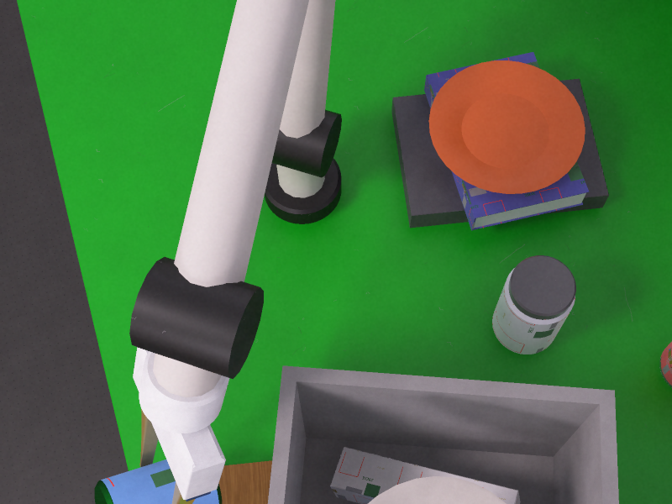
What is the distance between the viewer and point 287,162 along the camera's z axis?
1.073 metres

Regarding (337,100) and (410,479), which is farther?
(337,100)

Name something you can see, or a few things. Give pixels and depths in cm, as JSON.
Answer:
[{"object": "plate", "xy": [506, 127], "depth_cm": 115.9}]

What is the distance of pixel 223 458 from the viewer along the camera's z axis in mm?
811

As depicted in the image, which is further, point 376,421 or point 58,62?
point 58,62

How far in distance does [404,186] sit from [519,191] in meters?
0.153

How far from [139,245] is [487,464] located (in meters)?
0.485

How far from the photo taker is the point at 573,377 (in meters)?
1.107

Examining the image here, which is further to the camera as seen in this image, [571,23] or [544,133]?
[571,23]

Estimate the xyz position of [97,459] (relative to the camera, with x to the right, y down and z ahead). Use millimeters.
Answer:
(-495, 432, 2024)

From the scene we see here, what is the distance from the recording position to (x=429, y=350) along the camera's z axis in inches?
44.17

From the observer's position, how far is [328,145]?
1065mm

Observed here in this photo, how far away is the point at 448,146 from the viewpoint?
1.140m

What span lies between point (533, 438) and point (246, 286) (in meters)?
0.415

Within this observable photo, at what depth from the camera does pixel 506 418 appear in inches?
36.94

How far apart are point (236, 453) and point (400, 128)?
1.439 feet

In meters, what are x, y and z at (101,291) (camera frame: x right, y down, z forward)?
(-0.279, 0.046, 1.157)

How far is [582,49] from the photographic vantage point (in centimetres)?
129.0
